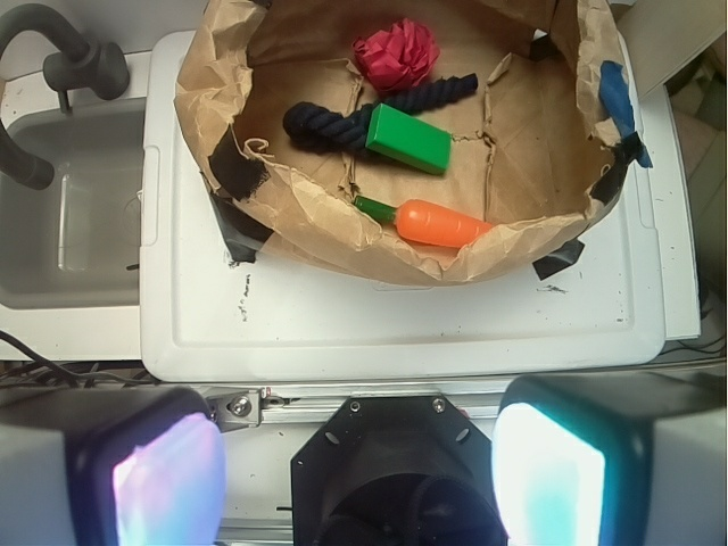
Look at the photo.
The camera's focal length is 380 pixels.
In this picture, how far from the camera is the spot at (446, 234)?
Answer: Depth: 26.0 centimeters.
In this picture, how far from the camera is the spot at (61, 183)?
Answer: Depth: 38.5 centimeters.
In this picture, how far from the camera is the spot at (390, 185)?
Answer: Depth: 28.5 centimeters.
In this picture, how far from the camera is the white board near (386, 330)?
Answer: Depth: 27.8 centimeters.
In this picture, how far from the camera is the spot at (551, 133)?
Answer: Depth: 27.9 centimeters.
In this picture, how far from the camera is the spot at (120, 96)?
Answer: Depth: 33.3 centimeters.
